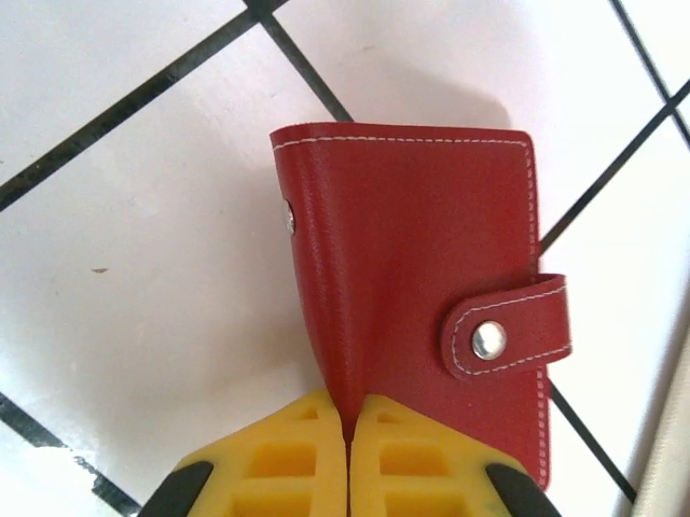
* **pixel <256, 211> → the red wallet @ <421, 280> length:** 4.3 centimetres
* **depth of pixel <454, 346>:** 10.3 centimetres
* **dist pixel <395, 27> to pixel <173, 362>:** 10.3 centimetres
